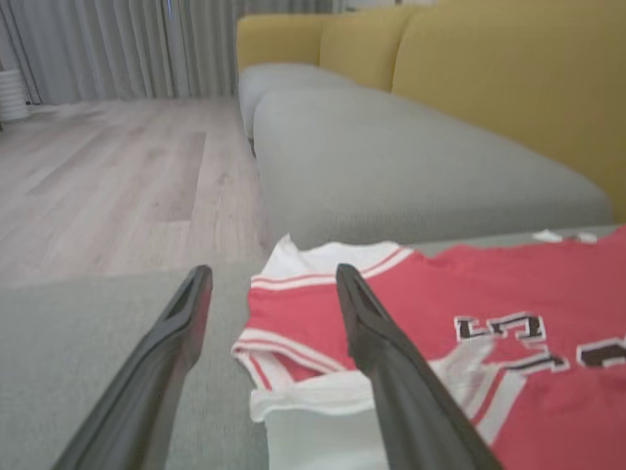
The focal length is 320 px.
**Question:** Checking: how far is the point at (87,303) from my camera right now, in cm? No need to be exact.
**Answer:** ~25 centimetres

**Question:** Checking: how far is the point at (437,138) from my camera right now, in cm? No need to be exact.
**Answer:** ~71 centimetres

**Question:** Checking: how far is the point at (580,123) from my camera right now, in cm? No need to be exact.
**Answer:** ~71 centimetres

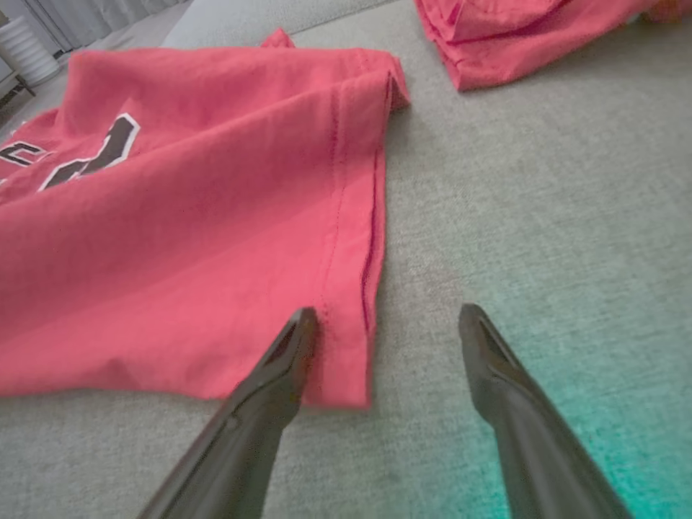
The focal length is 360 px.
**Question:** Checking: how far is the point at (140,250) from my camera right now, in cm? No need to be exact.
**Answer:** ~14 centimetres

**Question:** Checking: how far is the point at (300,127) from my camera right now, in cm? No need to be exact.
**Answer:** ~14 centimetres

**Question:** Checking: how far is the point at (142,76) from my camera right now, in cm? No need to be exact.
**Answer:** ~21 centimetres

